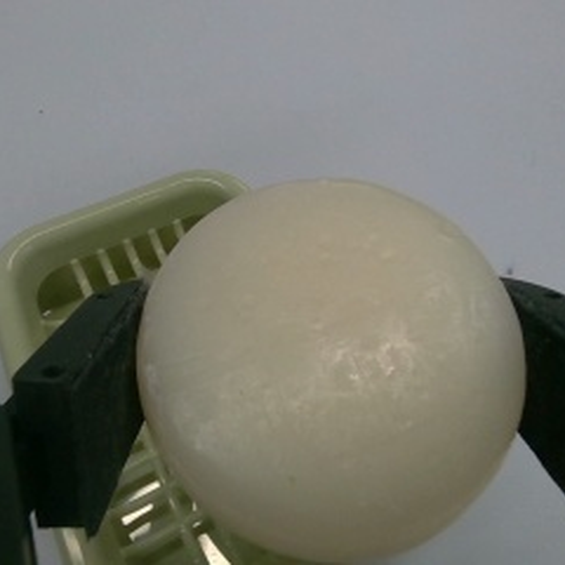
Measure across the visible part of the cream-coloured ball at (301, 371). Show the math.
Actual size ≈ 5.9 cm
Endpoints: (140, 371), (523, 371)
Size in pixels = 523 - 140 = 383 px
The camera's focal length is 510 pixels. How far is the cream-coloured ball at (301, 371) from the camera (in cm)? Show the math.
Depth = focal length × actual size / size in pixels = 510 × 5.9 / 383 = 7.9 cm
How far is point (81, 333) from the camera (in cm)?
7.8
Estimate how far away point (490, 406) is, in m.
0.073
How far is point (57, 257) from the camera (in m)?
0.157
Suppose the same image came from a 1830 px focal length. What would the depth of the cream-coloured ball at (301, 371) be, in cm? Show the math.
Depth = focal length × actual size / size in pixels = 1830 × 5.9 / 383 = 28.2 cm
